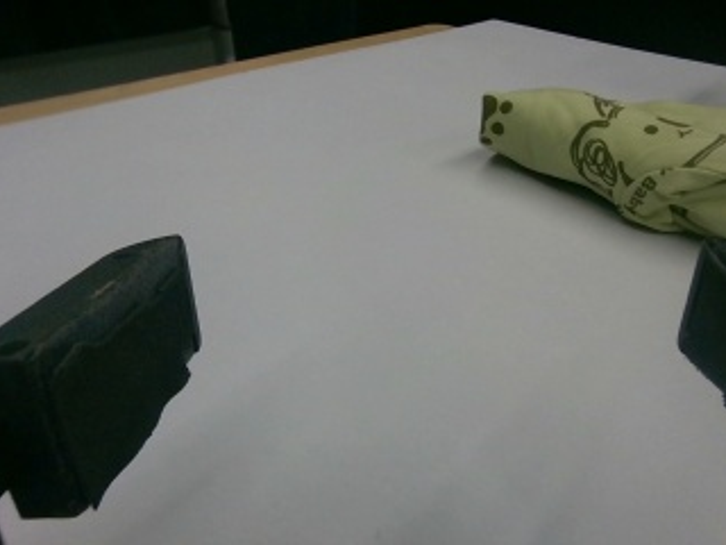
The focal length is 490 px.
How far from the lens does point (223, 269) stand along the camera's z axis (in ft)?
0.715

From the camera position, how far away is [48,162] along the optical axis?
300mm

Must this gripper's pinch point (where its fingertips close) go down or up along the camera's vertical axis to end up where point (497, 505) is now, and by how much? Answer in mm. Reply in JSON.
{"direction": "down", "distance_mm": 62}

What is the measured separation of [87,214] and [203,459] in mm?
162

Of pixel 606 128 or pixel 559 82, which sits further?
pixel 559 82

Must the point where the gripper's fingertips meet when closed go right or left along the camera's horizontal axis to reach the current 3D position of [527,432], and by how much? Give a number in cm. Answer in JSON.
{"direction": "right", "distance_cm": 3.2}

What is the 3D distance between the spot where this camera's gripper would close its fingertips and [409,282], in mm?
96

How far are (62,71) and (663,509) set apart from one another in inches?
72.31

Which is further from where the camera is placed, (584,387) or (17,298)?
(17,298)

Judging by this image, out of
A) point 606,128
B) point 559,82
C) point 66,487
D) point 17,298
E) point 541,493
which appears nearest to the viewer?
point 66,487

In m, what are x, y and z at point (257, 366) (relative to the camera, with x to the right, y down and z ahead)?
(-0.036, 0.033, 0.174)

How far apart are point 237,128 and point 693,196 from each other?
0.273 meters

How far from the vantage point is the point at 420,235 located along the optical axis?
9.11 inches

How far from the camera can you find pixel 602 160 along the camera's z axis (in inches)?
9.40

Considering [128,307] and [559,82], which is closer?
[128,307]

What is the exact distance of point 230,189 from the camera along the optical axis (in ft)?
0.891

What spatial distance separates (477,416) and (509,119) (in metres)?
0.182

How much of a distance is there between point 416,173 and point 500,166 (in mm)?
54

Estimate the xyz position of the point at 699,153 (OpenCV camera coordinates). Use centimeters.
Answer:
(15.6, -5.5, 21.4)

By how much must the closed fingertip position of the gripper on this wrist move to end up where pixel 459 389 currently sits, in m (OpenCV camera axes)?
(0.013, 0.037, 0.054)

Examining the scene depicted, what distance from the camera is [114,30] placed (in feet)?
5.287

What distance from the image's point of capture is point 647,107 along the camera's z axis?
0.802ft

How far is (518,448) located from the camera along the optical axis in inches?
5.75

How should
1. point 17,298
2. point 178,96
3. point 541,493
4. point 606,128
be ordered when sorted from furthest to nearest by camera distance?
point 178,96
point 606,128
point 17,298
point 541,493

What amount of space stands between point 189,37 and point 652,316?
6.196 feet

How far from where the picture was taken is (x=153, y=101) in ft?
1.265

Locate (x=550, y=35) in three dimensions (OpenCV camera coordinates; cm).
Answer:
(24.0, -30.3, 60.9)
